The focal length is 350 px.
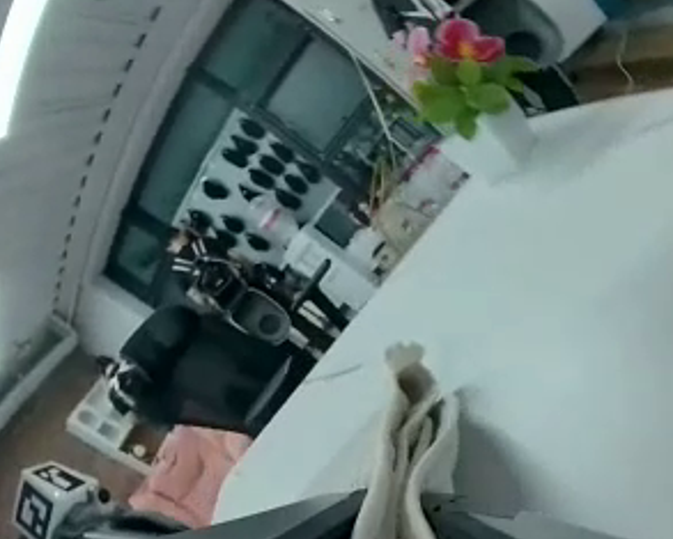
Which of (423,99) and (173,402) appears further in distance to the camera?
(173,402)

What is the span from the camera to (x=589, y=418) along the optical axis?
11.1cm

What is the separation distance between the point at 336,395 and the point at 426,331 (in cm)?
13.3

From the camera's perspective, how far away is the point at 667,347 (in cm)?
9.8

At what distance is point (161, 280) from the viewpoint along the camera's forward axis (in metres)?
4.01

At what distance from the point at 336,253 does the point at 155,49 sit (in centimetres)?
233.6

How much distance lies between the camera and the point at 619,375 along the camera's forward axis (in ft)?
0.37

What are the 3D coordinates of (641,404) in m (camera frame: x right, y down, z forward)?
(0.116, 0.049, 0.094)

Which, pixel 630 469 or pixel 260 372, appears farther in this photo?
pixel 260 372

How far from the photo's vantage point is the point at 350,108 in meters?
2.98

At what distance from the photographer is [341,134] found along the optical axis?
121.59 inches

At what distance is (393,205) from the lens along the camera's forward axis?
8.897ft

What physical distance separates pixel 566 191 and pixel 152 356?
1.14 meters

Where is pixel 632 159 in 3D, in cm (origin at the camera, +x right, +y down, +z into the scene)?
(19.4, -8.3, 18.2)

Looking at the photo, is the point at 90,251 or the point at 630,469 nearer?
the point at 630,469

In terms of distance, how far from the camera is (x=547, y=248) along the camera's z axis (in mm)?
208

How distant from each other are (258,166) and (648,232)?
136.06 inches

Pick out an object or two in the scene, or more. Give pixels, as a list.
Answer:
- bunched cloth (400, 514)
